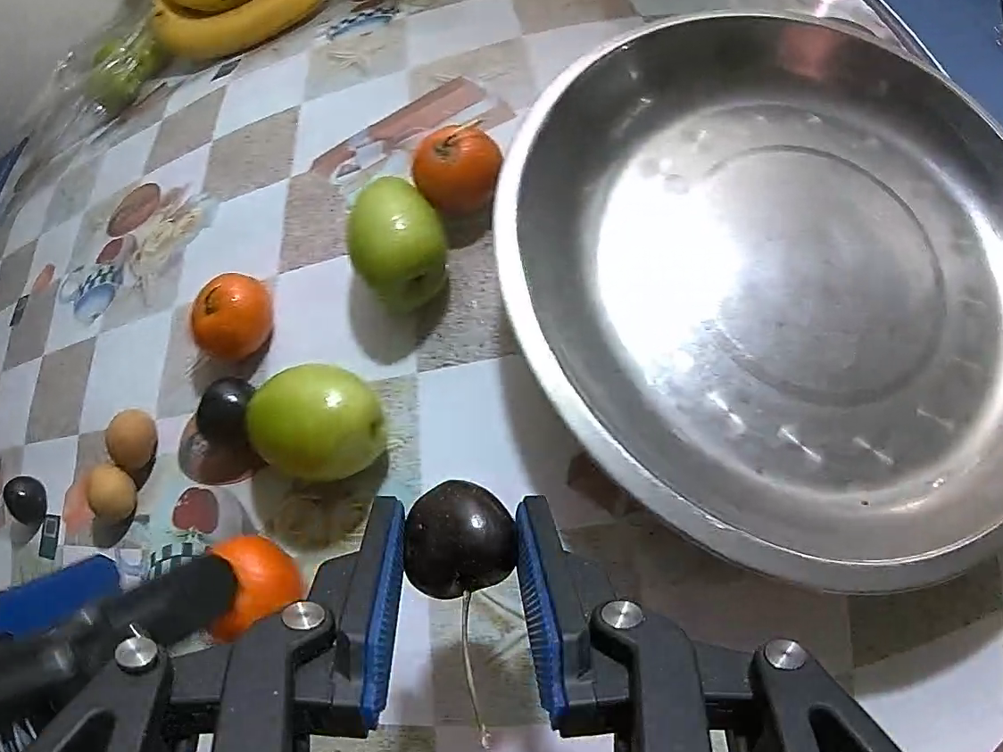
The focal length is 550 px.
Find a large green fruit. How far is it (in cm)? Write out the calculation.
Pixel: (314, 421)
Edge pixels: (310, 364), (320, 480)
Size in pixels = √((320 − 310)² + (480 − 364)²) = 116 px
Actual size ≈ 3.7 cm
Depth = focal length × actual size / size in pixels = 550 × 3.7 / 116 = 17.5 cm
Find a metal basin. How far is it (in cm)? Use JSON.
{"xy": [791, 285], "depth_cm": 16.5}
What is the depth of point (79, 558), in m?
0.212
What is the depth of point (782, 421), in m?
0.150
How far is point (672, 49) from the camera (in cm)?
19.0
